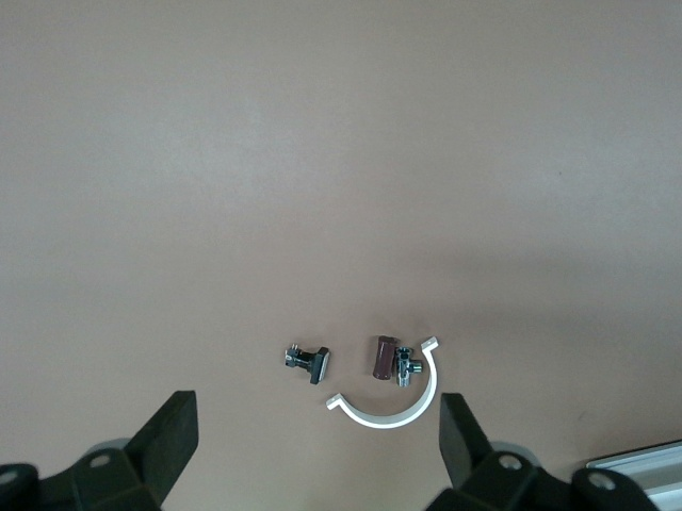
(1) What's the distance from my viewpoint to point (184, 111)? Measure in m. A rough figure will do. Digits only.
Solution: 0.60
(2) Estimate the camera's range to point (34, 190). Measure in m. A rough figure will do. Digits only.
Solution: 0.62
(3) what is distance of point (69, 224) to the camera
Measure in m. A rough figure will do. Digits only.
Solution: 0.63
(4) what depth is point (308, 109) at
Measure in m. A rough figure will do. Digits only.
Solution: 0.59
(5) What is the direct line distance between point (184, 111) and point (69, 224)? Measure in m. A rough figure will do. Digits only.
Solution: 0.25
